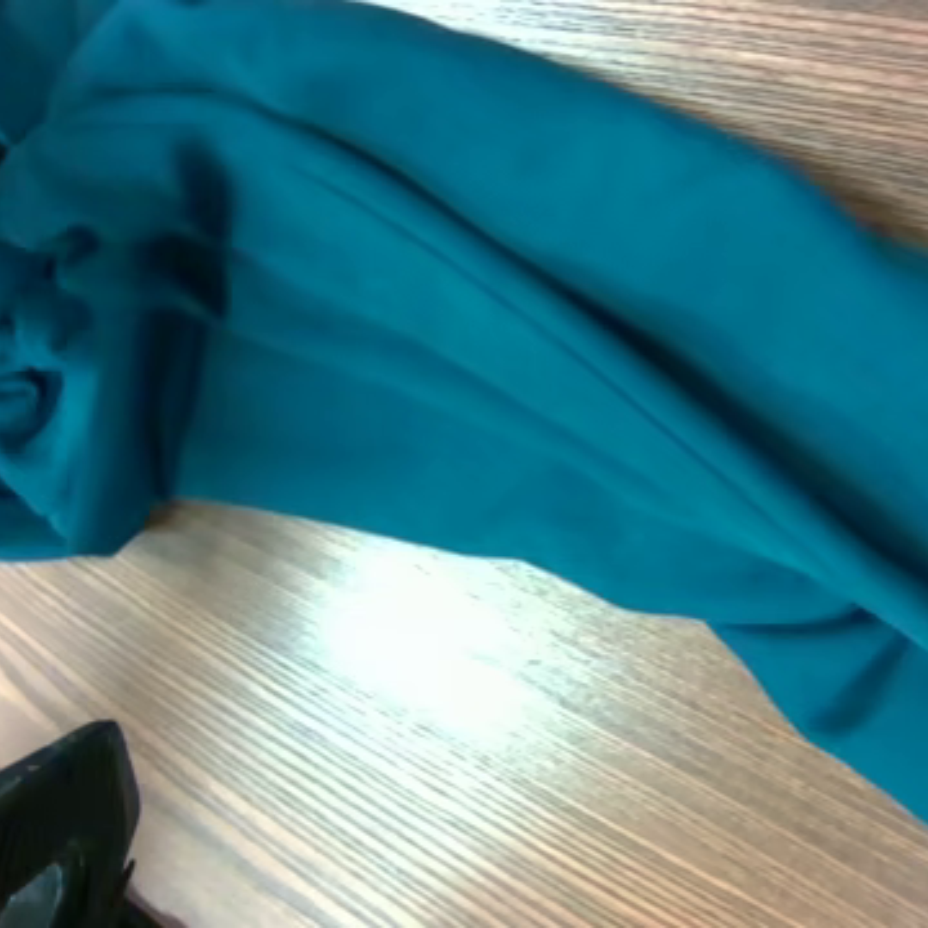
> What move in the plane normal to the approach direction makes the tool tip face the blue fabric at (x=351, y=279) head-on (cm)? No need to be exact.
Left 7cm, up 1cm.
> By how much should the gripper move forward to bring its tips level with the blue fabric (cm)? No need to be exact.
22cm.
